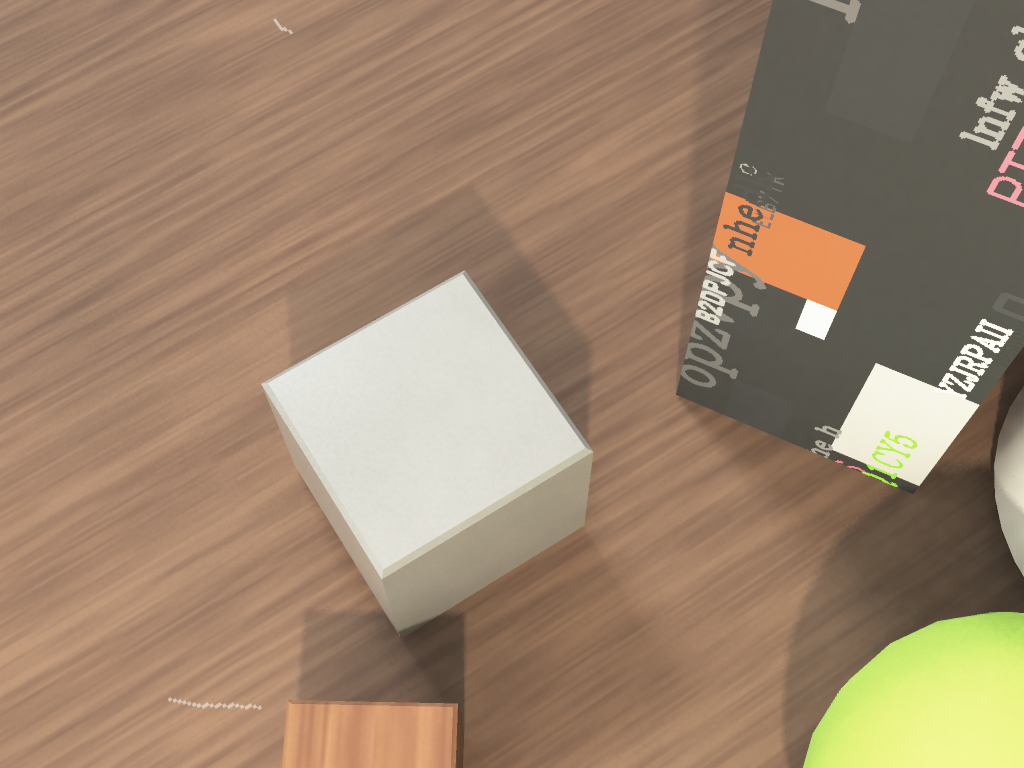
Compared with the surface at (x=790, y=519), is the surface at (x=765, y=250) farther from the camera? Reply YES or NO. NO.
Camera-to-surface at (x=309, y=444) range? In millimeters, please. 269 mm.
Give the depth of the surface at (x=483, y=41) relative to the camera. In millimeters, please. 365 mm.
